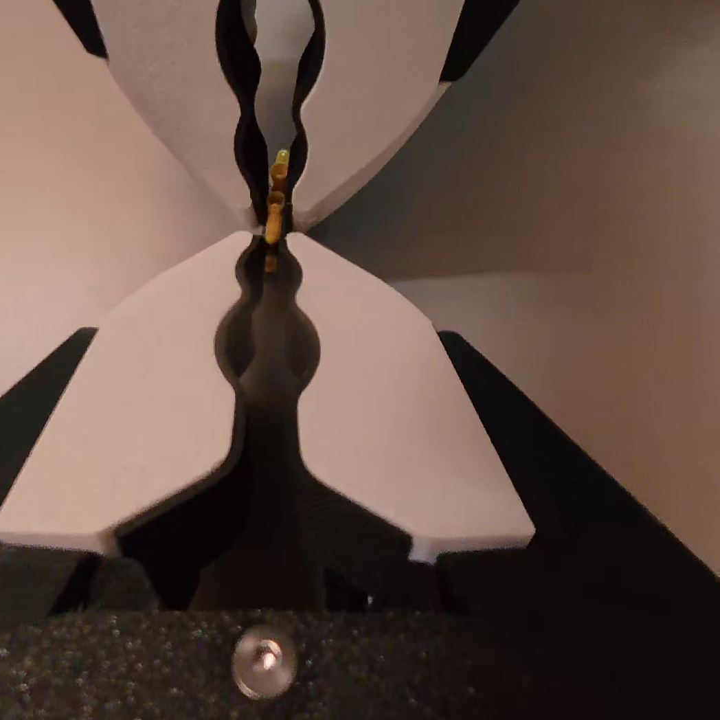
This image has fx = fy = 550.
Input: Depth reading at the spot at pixel column 705, row 277 (cm)? Answer in a sentence.
Output: That's 17 centimeters.
Input: Using depth, how far is the spot at pixel column 624, row 55 from the spot at pixel column 490, row 158 (cm)? Tell me briefly.
Output: Roughly 6 centimeters.
Input: Estimate the distance from the camera to the spot at pixel column 485, row 183. Answer in cm. Tell me briefly.
Output: Close to 16 centimeters.
Input: Depth order question: does the spot at pixel column 112, row 87 come after the spot at pixel column 624, row 55 going away from the camera? True or false?
Output: False
Input: Camera distance of the spot at pixel column 90, row 108 (cm)? Tell me briefly.
Output: Estimated at 15 centimeters.
Input: depth of the spot at pixel column 459, row 216
Answer in cm. Answer in a sentence.
Output: I'd estimate 16 centimeters.
Input: Tell me how far into the scene the spot at pixel column 490, row 158 sits, measured from the camera. Answer in cm. Tell me briefly.
Output: About 17 centimeters from the camera.
Input: Not the pixel distance, the real one: how far is the spot at pixel column 705, row 277 from the spot at pixel column 485, row 183 (cm)? Tell me briefly.
Output: 6 centimeters or so.
